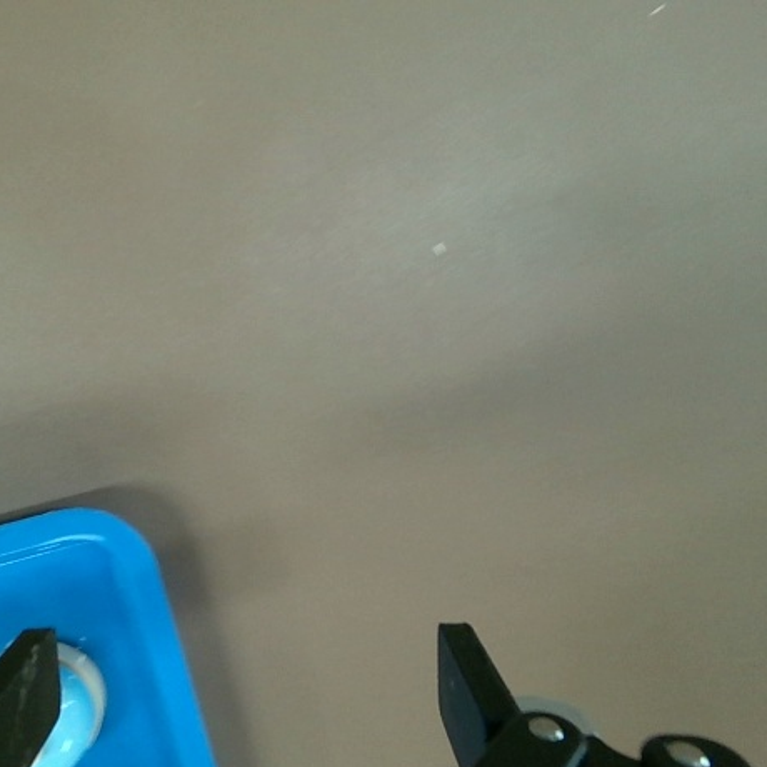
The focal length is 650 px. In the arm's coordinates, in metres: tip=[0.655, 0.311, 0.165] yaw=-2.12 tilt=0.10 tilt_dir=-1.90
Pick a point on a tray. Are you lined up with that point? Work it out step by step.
Tray: pixel (140, 634)
Spot straight below the gripper: (235, 489)
Gap right in the image ≈ -0.046 m
Gap up in the image ≈ -0.061 m
Image right, in the arm's axes = (cos(yaw), sin(yaw)) = (cos(-2.12), sin(-2.12)) = (-0.522, -0.853)
Image up, in the arm's axes = (-sin(yaw), cos(yaw)) = (0.853, -0.522)
Move = gap right · image right + gap up · image up = -0.046 · (-0.522, -0.853) + (-0.061) · (0.853, -0.522) = (-0.028, 0.071) m
Goal = tip + move = (0.655, 0.311) + (-0.028, 0.071) = (0.627, 0.382) m
Distance to move = √((-0.028)² + 0.071²) = 0.076 m
Lined up (within 0.02 m)? 0.076 ≥ 0.02, so no
